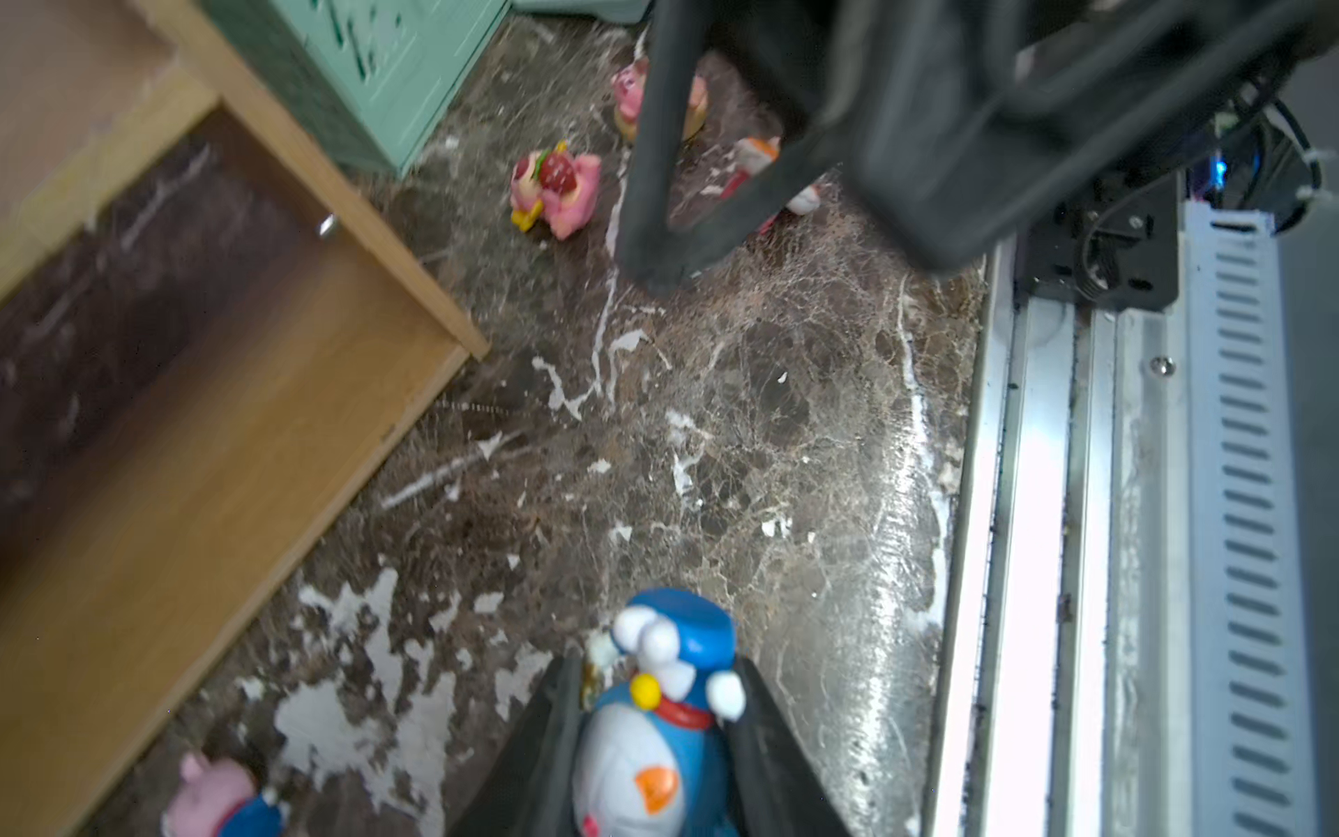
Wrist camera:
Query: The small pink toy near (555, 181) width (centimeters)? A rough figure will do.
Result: about 5cm
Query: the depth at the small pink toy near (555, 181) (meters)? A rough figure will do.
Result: about 0.27m
